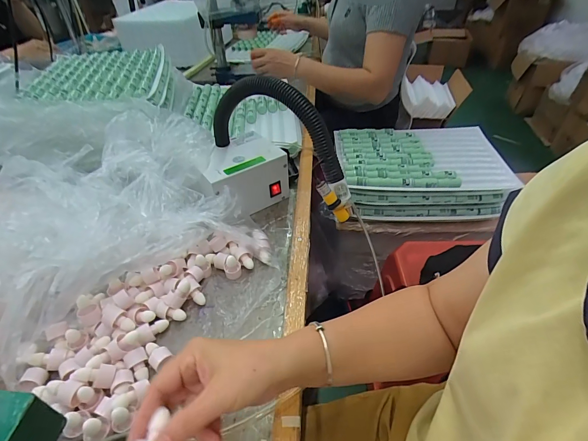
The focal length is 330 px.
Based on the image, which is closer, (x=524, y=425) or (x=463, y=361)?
(x=524, y=425)

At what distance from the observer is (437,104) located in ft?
5.861

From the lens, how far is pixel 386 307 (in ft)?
1.157

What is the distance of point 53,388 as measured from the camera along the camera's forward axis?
37.4cm

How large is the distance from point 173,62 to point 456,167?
3.754ft

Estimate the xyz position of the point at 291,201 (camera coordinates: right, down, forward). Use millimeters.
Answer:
(-4, -39, 675)

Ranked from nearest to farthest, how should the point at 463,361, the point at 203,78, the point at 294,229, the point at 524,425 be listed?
1. the point at 524,425
2. the point at 463,361
3. the point at 294,229
4. the point at 203,78

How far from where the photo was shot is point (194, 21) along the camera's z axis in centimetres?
106.5

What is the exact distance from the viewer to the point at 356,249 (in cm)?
100.2

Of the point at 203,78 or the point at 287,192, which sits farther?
the point at 203,78

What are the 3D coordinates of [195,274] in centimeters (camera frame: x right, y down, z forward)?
(-15.3, 8.3, 50.5)

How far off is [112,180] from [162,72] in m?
0.500

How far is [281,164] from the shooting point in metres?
0.621

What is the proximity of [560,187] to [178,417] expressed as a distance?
0.304m

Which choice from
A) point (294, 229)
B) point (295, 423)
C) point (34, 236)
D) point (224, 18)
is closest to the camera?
point (295, 423)

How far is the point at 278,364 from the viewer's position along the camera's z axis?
0.278 metres

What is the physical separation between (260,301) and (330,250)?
52.7 cm

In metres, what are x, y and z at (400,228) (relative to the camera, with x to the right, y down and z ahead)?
(0.292, 0.021, 0.897)

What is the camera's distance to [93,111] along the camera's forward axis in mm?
610

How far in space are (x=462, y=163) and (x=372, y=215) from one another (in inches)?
11.64

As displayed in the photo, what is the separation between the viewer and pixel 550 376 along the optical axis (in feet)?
0.594

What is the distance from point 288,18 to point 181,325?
1379 mm

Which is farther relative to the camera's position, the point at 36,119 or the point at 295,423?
the point at 36,119
